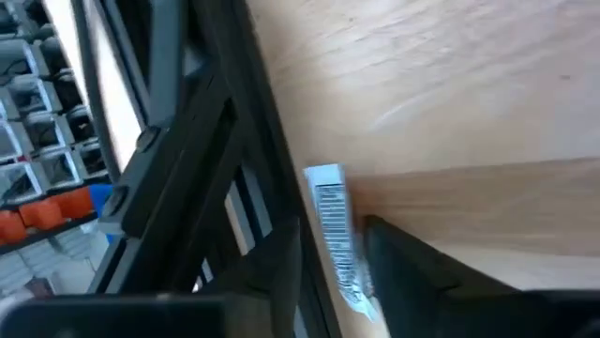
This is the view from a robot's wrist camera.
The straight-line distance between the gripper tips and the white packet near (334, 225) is 0.7 cm.
